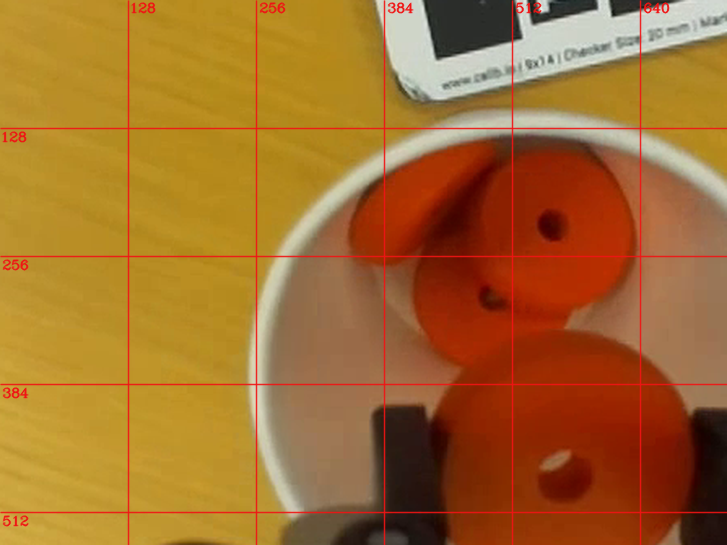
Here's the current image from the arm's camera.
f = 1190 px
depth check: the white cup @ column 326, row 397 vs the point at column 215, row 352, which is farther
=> The point at column 215, row 352.
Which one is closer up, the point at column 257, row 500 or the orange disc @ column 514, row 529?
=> The orange disc @ column 514, row 529.
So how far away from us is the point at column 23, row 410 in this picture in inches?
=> 12.3 inches.
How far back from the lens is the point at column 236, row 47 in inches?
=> 11.2 inches.
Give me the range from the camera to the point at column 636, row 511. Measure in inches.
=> 6.3 inches.
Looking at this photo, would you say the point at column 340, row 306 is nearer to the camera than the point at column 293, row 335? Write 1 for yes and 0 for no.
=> 0
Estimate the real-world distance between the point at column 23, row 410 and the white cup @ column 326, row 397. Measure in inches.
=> 4.7 inches.
